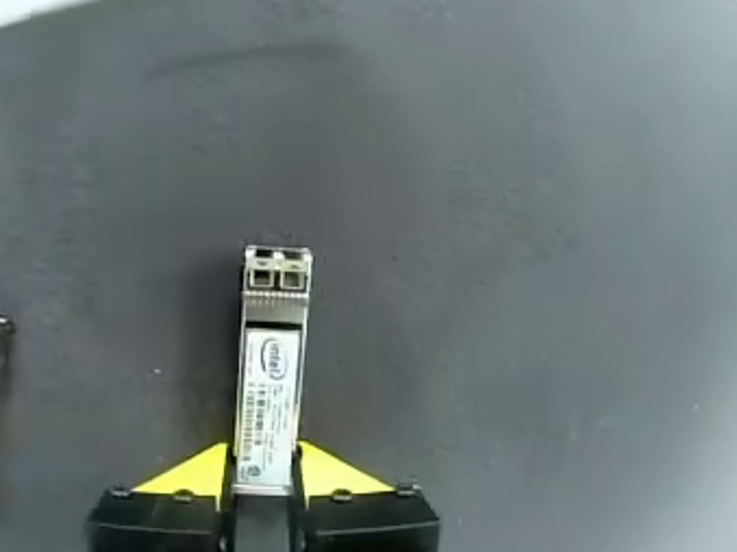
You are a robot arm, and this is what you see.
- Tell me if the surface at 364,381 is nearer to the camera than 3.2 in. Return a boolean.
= false
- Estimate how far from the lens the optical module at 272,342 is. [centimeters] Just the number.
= 9
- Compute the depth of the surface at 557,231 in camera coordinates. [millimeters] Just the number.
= 131
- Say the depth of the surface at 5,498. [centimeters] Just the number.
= 8
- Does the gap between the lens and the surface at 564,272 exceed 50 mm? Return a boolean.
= true
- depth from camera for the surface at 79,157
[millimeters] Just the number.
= 91
